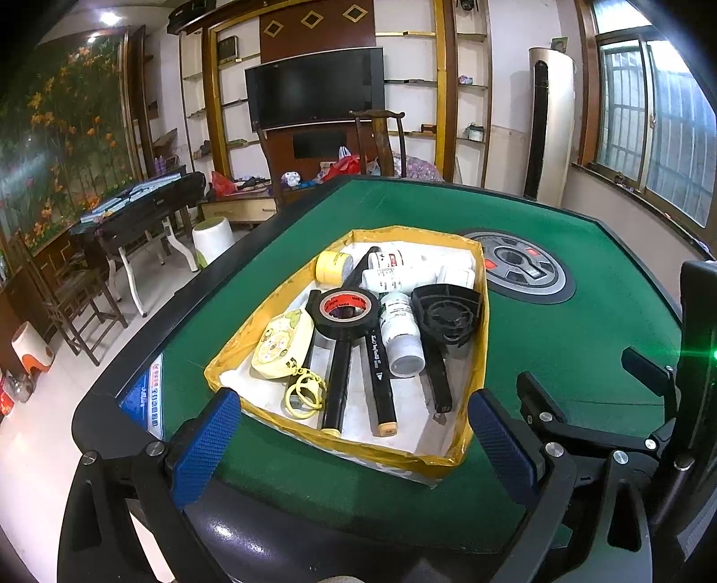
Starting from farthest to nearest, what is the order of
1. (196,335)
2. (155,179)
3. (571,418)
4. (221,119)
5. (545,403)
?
(221,119) > (155,179) > (196,335) > (571,418) > (545,403)

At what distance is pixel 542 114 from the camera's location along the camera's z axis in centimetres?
118.0

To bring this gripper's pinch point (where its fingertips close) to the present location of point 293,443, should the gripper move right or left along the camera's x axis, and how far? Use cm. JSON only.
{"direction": "left", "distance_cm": 4.4}

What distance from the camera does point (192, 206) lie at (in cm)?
159.6

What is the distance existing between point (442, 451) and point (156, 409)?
24.4 centimetres

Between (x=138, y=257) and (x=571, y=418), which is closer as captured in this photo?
(x=571, y=418)

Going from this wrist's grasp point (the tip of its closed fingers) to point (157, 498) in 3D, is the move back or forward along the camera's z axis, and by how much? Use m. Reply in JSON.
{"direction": "back", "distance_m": 0.088}

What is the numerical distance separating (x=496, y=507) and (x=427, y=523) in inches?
1.93

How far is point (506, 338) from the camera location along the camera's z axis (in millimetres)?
251

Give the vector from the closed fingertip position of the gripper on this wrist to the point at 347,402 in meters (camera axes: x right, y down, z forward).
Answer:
(-0.005, 0.036, 0.071)

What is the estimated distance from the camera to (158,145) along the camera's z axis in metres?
2.093

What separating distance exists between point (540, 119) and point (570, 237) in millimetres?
1565

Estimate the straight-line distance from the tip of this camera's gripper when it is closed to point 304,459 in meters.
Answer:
0.087

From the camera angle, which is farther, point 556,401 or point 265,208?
point 265,208

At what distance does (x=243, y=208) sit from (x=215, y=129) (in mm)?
988

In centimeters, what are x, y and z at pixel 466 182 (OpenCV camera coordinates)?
(94.4, -107.0, 201.4)

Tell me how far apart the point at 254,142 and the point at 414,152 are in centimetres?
151.7

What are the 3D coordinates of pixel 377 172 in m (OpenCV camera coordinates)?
(0.159, -0.960, 1.757)

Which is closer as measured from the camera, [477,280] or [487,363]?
[487,363]

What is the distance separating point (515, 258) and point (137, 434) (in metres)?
0.525

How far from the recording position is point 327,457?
0.171m

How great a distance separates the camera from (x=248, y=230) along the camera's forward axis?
7.529 feet

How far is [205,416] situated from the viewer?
0.267 ft

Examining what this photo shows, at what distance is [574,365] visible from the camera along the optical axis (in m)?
0.214

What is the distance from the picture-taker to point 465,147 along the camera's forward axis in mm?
1827

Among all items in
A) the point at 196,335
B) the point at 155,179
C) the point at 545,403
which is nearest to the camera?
the point at 545,403

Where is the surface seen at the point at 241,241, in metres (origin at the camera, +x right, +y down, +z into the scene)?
(-0.194, -0.117, 0.438)
